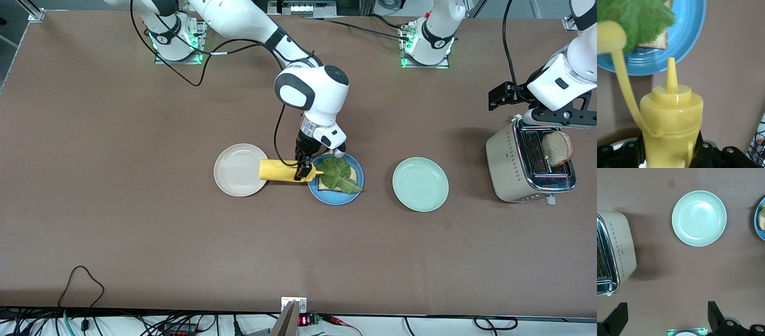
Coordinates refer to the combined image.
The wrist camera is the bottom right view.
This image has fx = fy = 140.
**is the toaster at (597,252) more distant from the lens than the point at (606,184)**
Nope

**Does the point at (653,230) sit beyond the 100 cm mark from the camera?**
Nope

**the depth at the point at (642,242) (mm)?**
About 542 mm

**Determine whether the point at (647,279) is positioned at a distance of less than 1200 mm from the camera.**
Yep

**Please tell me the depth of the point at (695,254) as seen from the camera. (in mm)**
About 553 mm

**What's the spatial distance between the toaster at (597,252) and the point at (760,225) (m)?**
About 0.564 m

